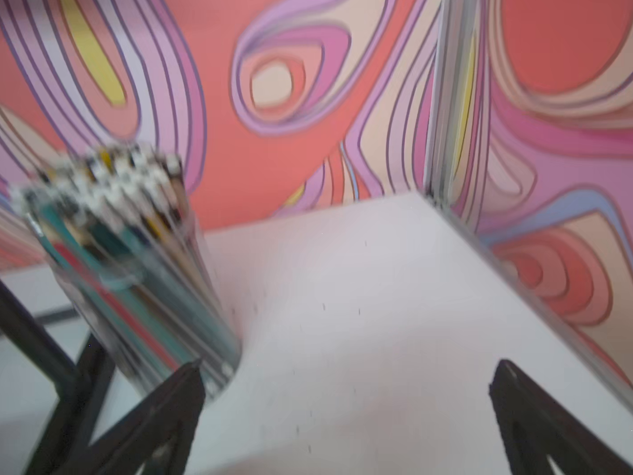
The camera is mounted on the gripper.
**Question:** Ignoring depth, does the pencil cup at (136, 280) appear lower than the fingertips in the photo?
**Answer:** No.

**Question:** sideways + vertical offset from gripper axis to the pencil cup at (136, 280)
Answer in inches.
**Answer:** Shift 5.1 inches to the left and 1.2 inches down.

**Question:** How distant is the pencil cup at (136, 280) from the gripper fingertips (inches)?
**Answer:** The gap is 6.1 inches.

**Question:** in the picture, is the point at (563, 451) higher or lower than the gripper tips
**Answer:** The point at (563, 451) is lower in the picture.

